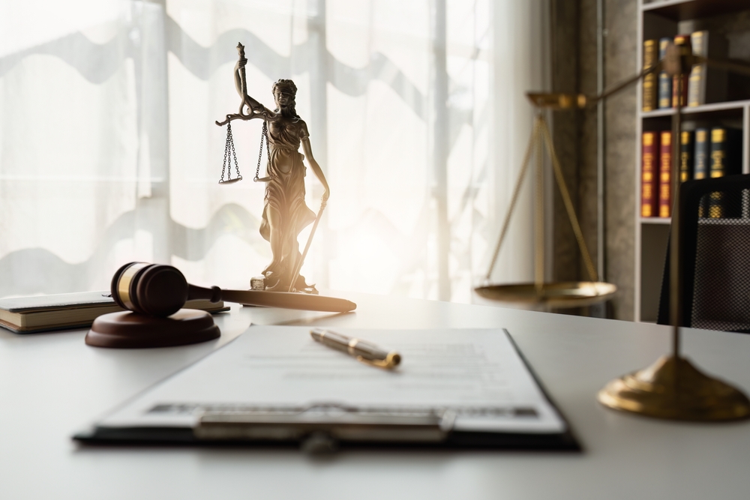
I'm wondering whether the lady justice statue is less wide than 20 centimetres. Return a boolean.

true

Which one is closer to the lens, the document on clipboard or the lady justice statue, in this image?

document on clipboard

Estimate the actual length of the clipboard clip near 325,426. Give it in cm.

14.1

how long the lady justice statue is? Give it in cm.

28.4

What depth does the camera see the clipboard clip near 325,426 at? Give it in cm.

53.1

